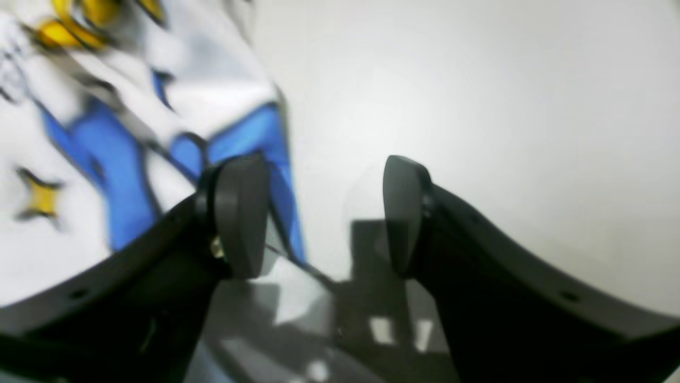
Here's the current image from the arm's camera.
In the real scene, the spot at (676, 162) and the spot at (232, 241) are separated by 0.168 m, point to point.
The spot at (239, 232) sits 0.082 m from the camera.
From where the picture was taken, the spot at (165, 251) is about 0.066 m away.
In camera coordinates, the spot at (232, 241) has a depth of 0.083 m.
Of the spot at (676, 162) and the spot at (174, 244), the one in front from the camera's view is the spot at (174, 244).
